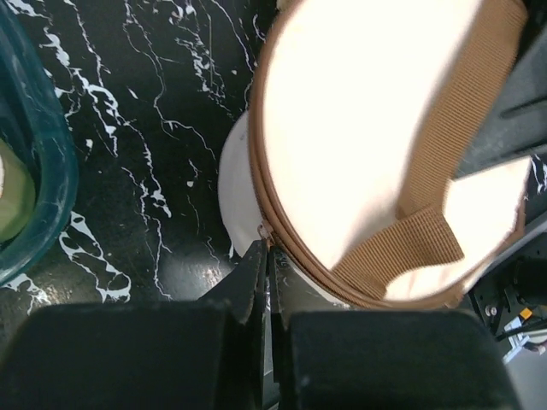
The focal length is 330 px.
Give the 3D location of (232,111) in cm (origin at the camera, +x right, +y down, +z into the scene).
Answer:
(-4.3, -9.7, 33.4)

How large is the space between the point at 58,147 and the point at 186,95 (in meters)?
0.146

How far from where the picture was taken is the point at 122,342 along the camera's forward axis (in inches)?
1.28

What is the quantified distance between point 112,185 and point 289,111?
206 mm

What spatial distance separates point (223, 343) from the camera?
0.038m

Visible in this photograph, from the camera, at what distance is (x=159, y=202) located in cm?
29.8

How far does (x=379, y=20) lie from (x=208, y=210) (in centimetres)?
21.5

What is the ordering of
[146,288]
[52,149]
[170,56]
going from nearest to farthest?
[52,149]
[146,288]
[170,56]

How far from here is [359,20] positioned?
150 mm

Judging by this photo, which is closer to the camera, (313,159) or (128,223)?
(313,159)

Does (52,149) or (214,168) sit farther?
(214,168)

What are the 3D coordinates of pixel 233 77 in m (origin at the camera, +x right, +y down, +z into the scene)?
(-0.042, -0.133, 0.339)

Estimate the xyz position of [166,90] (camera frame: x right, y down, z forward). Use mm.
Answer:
(-102, -111, 311)

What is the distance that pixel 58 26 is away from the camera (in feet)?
0.925

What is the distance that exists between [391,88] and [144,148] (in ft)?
0.729

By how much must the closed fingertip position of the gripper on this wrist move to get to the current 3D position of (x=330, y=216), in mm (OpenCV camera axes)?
(26, -16, -4)

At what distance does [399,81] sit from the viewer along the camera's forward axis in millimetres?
159

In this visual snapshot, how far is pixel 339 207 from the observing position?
0.148 m

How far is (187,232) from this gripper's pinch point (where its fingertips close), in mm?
174

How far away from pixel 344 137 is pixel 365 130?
0.012m

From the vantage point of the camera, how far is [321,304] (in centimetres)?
8.0

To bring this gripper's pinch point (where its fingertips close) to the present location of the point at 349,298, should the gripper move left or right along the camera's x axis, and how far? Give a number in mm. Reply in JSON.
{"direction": "right", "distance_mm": 34}

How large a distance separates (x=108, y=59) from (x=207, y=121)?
10.0 cm

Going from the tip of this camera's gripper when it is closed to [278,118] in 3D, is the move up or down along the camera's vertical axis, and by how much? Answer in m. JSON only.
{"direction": "up", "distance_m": 0.056}

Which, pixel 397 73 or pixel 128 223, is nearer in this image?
pixel 397 73

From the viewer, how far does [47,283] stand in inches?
10.20

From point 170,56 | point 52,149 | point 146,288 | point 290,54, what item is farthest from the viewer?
point 170,56
